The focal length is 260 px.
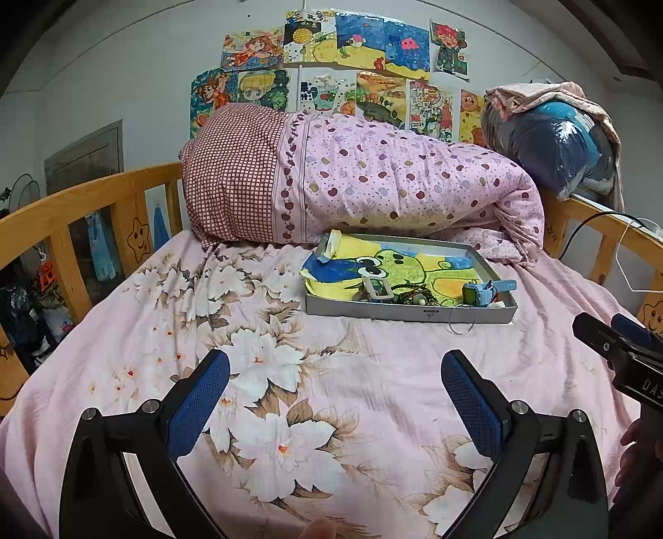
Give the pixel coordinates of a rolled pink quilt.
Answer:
(373, 187)

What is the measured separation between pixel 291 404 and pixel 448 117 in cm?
145.2

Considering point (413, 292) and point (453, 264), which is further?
point (453, 264)

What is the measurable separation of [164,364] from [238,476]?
6.28 inches

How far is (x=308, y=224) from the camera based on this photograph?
0.529 meters

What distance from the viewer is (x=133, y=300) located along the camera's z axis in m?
0.312

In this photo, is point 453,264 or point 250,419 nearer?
point 250,419

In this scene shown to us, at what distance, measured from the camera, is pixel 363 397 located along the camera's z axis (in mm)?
237

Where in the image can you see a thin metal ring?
(461,324)

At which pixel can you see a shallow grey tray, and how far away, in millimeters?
(408, 314), 354 millimeters

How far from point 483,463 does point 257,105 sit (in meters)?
0.887

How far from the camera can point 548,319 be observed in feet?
1.061

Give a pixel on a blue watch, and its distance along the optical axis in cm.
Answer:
(485, 290), 34.9 cm

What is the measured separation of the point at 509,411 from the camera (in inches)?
2.38

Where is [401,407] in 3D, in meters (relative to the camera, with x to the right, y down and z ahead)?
(0.068, 0.128, 0.226)

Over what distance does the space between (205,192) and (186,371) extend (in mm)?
409

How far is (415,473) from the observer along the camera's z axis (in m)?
0.159

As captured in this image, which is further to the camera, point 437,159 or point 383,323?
point 437,159

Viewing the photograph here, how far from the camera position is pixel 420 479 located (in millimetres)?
153

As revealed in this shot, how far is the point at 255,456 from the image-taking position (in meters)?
0.172

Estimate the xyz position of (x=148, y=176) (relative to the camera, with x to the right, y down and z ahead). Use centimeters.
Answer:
(-43.0, -24.1, 44.3)
